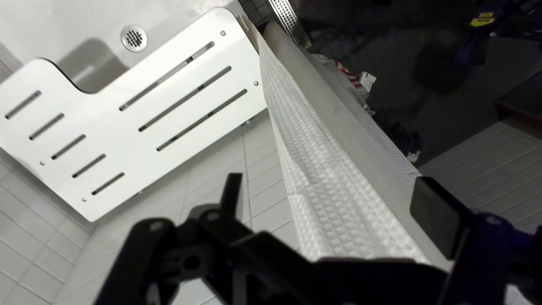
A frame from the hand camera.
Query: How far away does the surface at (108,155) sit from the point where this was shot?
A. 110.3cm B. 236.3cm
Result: A
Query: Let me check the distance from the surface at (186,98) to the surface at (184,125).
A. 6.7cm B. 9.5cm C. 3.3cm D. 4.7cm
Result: B
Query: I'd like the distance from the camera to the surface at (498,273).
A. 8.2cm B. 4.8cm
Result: A
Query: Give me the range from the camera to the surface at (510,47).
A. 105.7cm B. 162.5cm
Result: B
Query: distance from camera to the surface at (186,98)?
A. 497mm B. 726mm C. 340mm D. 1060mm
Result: D
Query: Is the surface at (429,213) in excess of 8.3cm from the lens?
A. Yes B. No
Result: A
